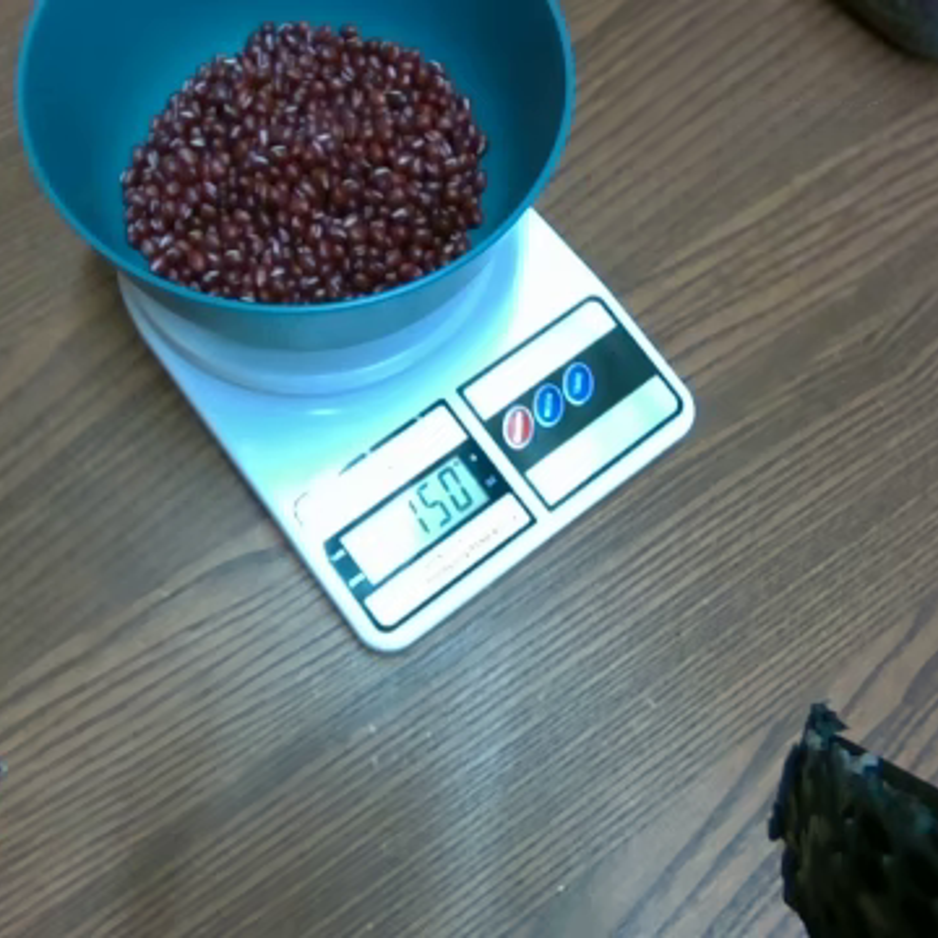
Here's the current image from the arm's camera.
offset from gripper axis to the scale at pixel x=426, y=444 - 0.01 m right / 0.05 m down
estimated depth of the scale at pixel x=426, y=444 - 0.30 m
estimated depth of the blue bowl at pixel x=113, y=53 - 0.29 m
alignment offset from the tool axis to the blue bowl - 0.09 m left / 0.07 m up
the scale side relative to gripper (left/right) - Right
